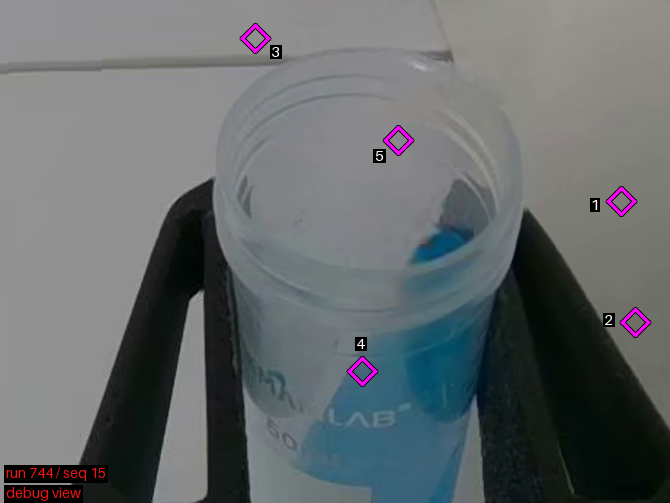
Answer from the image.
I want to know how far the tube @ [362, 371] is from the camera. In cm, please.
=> about 10.8 cm
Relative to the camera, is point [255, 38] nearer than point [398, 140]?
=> no
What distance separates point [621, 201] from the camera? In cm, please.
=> about 38.3 cm
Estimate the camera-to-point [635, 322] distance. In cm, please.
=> about 37.9 cm
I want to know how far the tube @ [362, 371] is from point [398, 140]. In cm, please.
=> about 3.5 cm
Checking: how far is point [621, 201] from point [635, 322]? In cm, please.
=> about 4.8 cm
